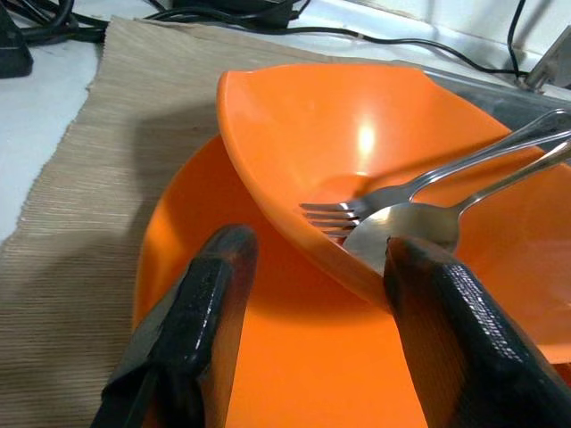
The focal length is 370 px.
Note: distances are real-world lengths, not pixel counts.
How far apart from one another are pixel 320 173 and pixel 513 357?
15.7cm

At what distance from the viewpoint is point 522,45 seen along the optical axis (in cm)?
55.6

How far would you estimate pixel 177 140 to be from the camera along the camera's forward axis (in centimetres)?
22.3

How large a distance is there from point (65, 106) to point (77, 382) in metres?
0.174

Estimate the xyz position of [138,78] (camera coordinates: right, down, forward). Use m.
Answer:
(-0.106, -0.096, 0.255)

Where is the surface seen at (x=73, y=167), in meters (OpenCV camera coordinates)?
(-0.109, -0.024, 0.183)

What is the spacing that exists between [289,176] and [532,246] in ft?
0.411

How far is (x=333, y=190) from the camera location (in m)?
0.205

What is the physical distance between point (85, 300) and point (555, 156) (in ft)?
0.742

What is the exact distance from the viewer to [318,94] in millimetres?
202

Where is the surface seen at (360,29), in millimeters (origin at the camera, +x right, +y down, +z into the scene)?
(95, -243, 475)

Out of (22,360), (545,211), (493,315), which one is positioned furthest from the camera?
(545,211)

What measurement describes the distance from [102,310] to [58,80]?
7.22 inches

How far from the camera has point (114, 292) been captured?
0.140 m

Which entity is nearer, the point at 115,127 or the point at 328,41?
the point at 115,127

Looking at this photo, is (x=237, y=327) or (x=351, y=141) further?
(x=351, y=141)

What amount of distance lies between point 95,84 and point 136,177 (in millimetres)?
100

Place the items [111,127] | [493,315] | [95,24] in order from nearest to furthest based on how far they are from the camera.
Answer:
[493,315] → [111,127] → [95,24]

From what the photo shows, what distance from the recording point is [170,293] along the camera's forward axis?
6.9cm

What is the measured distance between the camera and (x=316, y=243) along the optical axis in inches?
4.40

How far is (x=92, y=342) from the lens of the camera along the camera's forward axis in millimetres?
126

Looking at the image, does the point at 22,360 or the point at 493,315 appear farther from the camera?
the point at 22,360

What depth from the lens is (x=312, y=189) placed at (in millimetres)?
201
